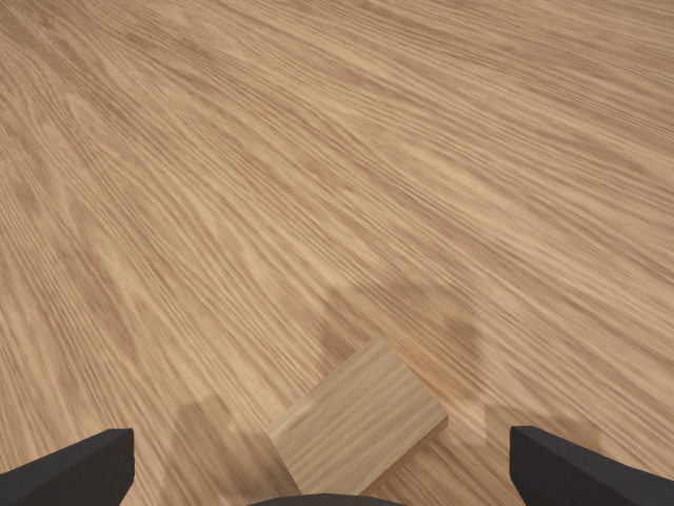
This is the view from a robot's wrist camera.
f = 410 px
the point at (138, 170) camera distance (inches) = 10.6
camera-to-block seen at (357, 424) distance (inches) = 5.2
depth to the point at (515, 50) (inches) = 9.3
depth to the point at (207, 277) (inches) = 8.5
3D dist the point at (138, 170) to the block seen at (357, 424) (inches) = 8.8
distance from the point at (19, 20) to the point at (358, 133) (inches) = 16.7
